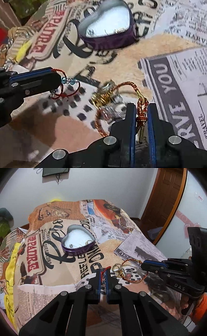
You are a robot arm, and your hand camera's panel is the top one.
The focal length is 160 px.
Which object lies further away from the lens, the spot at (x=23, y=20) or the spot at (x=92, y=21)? The spot at (x=23, y=20)
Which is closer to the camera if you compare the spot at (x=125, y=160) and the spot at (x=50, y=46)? The spot at (x=125, y=160)
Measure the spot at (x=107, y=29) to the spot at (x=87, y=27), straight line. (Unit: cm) 4.6 cm
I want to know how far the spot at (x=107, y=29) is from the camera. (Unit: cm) 25.9 cm
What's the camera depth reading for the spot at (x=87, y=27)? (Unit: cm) 28.2 cm
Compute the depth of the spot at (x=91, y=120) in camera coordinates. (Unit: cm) 16.0 cm
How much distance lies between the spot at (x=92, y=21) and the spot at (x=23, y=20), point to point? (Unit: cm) 175.6 cm
